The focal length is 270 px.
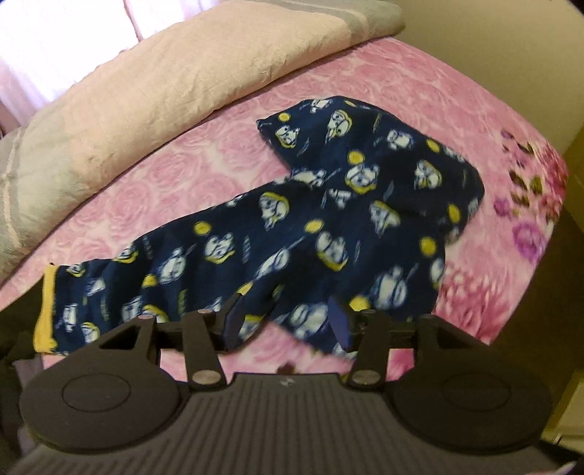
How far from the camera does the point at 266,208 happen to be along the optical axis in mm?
454

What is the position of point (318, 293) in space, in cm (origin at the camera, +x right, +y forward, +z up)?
(4.1, 36.1, -7.8)

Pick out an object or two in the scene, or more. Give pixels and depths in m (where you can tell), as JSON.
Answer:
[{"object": "yellow cuff", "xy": [46, 311]}, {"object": "pink floral blanket", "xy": [401, 91], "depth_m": 0.607}]

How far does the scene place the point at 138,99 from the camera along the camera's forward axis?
54.4 centimetres

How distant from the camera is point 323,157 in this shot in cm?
47.4

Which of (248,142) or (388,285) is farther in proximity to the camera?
(248,142)

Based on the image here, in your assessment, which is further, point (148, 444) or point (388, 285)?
point (388, 285)

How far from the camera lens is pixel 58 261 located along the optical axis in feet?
1.519

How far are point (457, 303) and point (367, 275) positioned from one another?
0.543ft

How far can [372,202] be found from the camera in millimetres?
395

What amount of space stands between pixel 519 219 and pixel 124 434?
622 millimetres

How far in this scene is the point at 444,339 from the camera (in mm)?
79

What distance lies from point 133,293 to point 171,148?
34.5 centimetres

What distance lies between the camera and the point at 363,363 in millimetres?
68

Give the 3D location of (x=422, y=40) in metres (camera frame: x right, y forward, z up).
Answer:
(0.811, 1.191, 1.174)

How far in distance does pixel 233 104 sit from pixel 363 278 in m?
0.529

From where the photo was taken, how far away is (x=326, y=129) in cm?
47.7

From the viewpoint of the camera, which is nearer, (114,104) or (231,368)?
(231,368)
